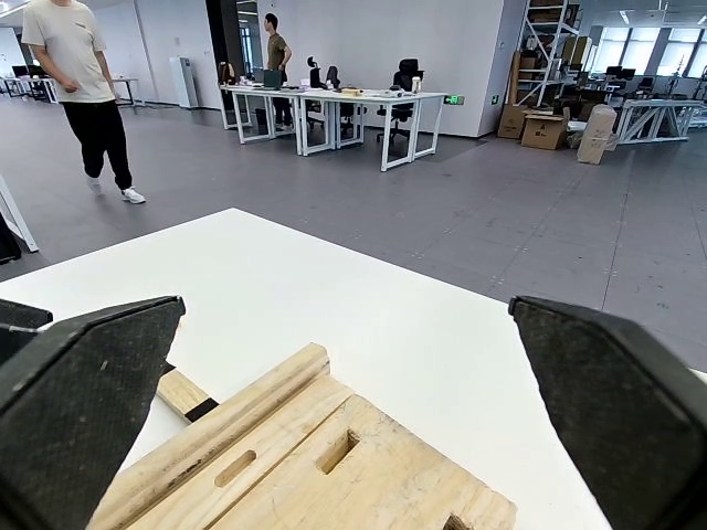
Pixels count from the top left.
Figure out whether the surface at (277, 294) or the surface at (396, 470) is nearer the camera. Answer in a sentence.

The nearer one is the surface at (396, 470).

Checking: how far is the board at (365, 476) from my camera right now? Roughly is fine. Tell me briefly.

Estimated at 21 centimeters.

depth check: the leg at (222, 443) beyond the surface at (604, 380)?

Yes

